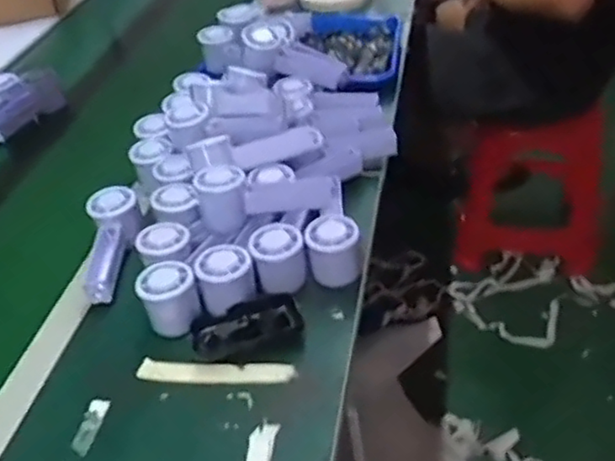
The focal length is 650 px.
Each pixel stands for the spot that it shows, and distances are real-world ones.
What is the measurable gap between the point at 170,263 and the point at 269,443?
0.22m

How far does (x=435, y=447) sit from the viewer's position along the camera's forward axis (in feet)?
4.22

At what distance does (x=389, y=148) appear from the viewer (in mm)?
835

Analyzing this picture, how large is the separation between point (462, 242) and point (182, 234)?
124.0cm

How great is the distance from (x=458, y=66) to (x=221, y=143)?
0.98m

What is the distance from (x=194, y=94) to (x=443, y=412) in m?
0.92

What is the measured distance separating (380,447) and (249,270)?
67.5cm

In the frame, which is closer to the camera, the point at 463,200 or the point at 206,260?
the point at 206,260

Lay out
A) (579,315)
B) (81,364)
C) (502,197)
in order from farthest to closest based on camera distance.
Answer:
(502,197) → (579,315) → (81,364)

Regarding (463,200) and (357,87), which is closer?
(357,87)

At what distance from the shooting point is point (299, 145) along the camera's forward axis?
0.83 metres

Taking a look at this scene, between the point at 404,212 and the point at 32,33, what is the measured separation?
99.3 centimetres

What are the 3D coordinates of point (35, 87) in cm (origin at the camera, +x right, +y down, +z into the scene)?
(-43.1, -22.6, 105.1)

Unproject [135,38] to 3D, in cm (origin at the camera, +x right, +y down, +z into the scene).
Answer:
(-44.3, -49.4, 169.6)

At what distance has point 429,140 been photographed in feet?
5.60

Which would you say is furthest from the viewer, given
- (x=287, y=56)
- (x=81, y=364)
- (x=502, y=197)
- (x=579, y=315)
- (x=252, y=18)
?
(x=502, y=197)

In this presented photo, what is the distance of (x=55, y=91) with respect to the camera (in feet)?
3.50

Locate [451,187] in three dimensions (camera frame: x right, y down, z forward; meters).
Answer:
(0.392, -0.118, 1.753)

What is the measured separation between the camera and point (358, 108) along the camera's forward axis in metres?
0.90

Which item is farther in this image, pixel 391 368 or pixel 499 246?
pixel 499 246

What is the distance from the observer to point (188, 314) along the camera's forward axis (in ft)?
2.16

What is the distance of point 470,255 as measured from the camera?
1.80 metres

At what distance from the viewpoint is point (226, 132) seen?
0.81 m
